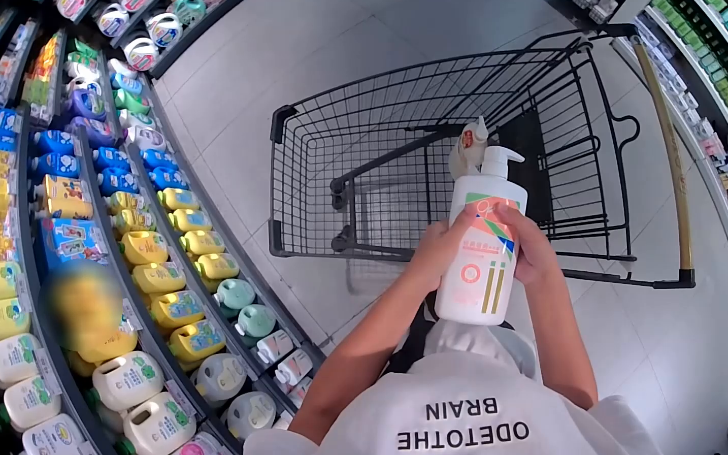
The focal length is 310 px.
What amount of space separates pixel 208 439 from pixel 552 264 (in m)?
0.814

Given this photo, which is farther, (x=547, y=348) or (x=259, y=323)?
(x=259, y=323)

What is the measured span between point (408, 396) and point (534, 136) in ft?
2.033

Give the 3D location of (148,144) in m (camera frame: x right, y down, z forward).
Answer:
(-1.110, -0.462, 1.278)

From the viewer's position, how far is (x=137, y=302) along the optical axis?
67.1 cm

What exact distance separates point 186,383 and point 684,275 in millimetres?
1085

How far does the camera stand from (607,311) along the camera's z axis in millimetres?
1162

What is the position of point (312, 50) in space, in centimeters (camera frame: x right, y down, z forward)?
(-31.5, -99.9, 153.6)

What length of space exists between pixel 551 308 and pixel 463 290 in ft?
0.388

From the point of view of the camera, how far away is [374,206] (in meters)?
0.915

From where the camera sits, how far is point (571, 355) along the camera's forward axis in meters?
0.306

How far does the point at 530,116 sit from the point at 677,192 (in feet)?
1.240

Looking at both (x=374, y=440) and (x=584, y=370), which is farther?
(x=584, y=370)

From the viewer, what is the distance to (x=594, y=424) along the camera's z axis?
0.530 feet

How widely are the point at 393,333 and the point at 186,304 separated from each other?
842 millimetres

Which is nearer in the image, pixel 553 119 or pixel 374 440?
pixel 374 440

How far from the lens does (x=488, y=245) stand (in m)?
0.367

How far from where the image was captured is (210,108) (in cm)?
164.0

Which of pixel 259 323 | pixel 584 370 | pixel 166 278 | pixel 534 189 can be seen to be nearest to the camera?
pixel 584 370

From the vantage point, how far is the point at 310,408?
327 mm

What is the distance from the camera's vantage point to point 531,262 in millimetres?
354

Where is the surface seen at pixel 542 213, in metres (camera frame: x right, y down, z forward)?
(0.376, -0.039, 0.588)

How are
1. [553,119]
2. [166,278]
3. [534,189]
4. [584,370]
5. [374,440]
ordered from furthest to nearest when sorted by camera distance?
[166,278] → [534,189] → [553,119] → [584,370] → [374,440]
